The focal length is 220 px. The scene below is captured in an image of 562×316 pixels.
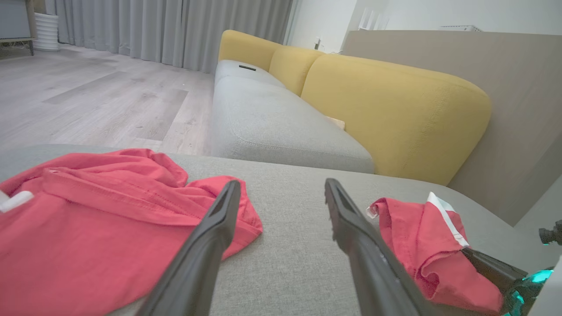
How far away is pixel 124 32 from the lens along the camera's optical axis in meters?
2.80

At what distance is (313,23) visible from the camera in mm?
2331

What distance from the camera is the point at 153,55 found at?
3.02 meters

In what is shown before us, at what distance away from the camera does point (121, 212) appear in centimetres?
18.3

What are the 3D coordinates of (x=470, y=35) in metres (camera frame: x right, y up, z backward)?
(0.784, 0.550, -0.845)

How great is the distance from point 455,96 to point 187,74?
2976mm

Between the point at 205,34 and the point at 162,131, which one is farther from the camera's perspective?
the point at 205,34

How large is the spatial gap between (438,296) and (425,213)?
10.5 centimetres

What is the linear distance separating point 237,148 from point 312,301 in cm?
48.5

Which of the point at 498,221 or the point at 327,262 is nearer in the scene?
the point at 327,262

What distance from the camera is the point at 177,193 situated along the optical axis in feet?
0.69

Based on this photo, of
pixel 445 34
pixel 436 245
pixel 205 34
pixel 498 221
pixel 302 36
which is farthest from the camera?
pixel 205 34

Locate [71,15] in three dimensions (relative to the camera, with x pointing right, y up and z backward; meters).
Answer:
(-2.673, 1.947, -2.538)

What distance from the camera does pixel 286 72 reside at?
6.609 ft

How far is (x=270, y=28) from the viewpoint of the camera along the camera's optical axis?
325.0cm

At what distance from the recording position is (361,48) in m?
1.53

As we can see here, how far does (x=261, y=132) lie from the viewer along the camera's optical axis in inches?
26.18

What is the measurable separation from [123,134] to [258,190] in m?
1.12

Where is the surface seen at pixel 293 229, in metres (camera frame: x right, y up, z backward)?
(0.017, -0.082, -0.285)

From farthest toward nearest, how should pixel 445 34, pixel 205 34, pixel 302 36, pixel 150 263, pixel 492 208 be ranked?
pixel 205 34 > pixel 302 36 > pixel 445 34 > pixel 492 208 > pixel 150 263

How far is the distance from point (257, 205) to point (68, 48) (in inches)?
143.68

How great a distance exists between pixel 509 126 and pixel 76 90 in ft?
7.78

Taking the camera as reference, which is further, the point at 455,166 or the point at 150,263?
the point at 455,166
